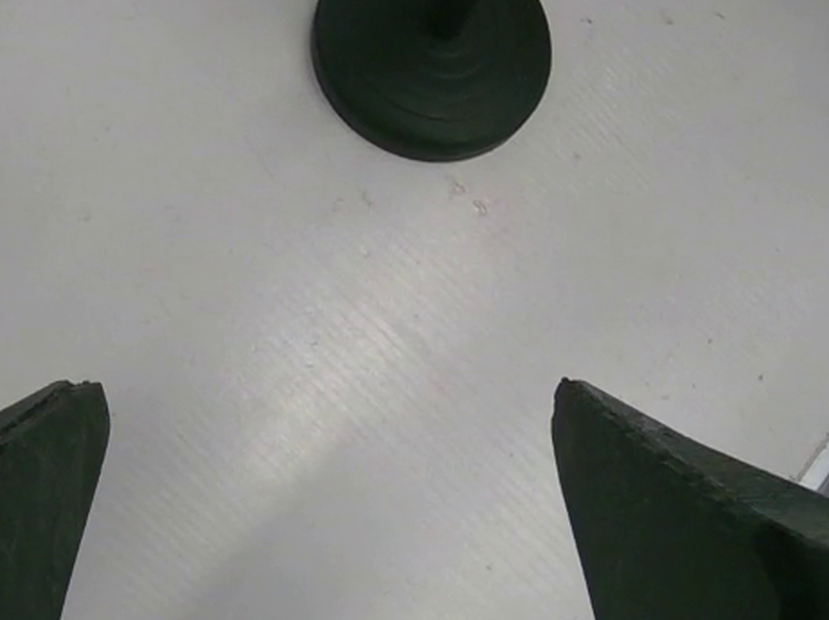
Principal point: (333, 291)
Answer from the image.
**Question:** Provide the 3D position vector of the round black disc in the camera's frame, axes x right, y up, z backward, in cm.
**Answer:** [4.6, 8.6, -34.2]

